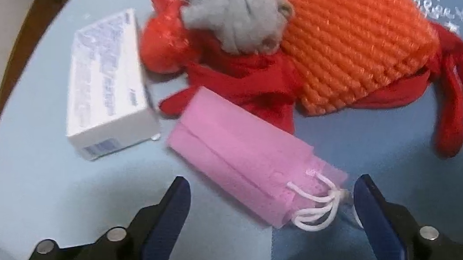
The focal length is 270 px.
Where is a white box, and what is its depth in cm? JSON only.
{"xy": [108, 85], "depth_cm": 14.5}
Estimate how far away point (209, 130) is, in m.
0.137
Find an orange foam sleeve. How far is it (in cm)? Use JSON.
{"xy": [342, 18], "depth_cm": 15.5}
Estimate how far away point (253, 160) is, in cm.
12.9
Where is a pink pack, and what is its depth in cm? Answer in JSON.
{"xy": [241, 156], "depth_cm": 13.0}
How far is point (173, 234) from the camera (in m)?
0.089
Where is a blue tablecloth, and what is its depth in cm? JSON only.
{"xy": [360, 160], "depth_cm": 15.2}
